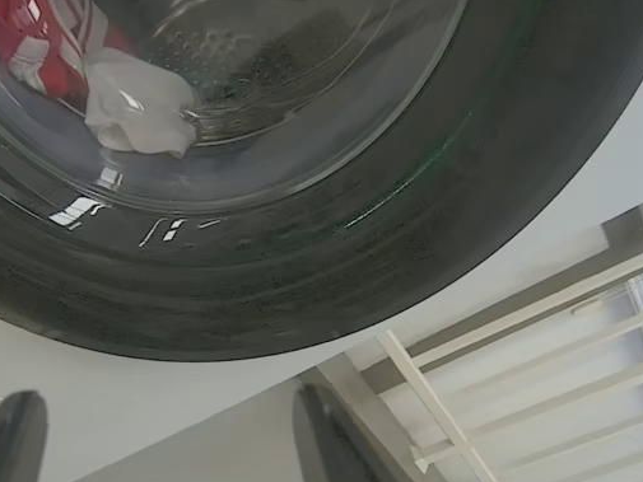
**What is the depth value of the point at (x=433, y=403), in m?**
1.926 m

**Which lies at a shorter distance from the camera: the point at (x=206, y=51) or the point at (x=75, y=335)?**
the point at (x=75, y=335)

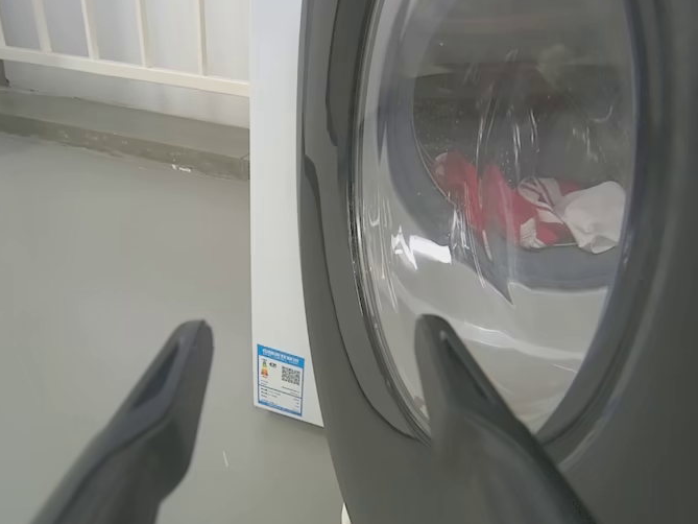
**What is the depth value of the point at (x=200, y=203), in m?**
1.368 m

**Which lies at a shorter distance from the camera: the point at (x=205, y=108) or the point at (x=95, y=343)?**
the point at (x=95, y=343)

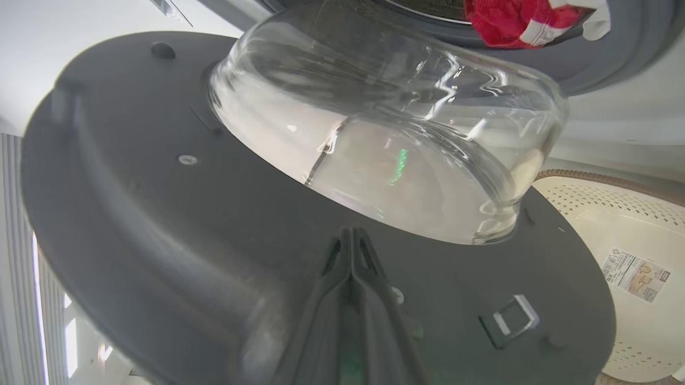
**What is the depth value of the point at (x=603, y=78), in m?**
0.244 m

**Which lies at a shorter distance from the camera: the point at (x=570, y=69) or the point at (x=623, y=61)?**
the point at (x=623, y=61)

